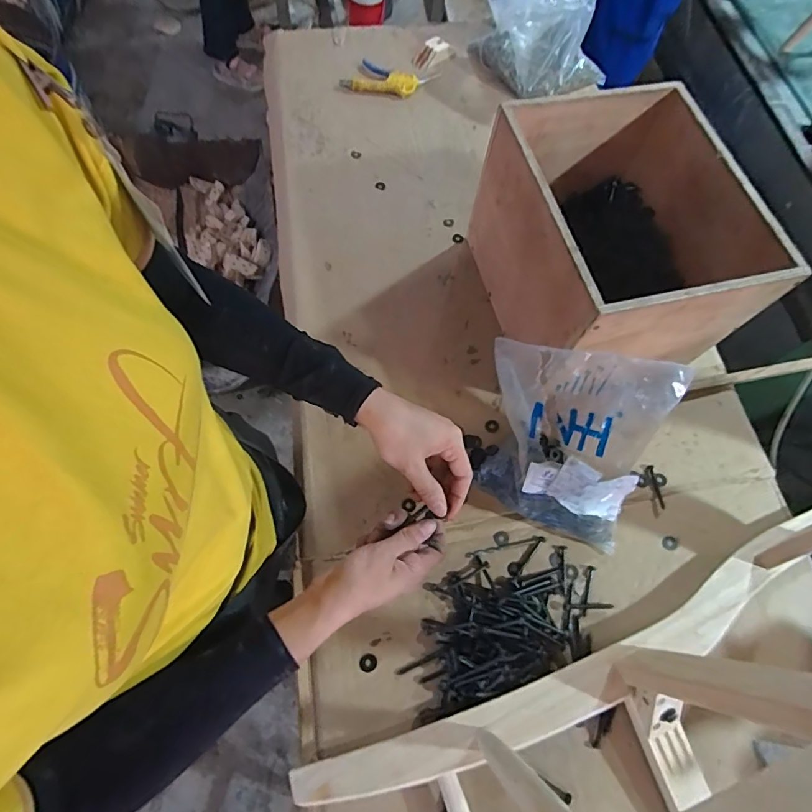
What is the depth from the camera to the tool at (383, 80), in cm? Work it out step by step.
Opposite edges: (339, 85), (439, 74)
Actual size across the view ~ 20.3 cm
Size in the image = sqrt((439 - 339)**2 + (85 - 74)**2) = 101 px
Focal length ~ 460 px
Distance = focal length * actual size / size in the image = 460 * 20.3 / 101 = 92.5 cm
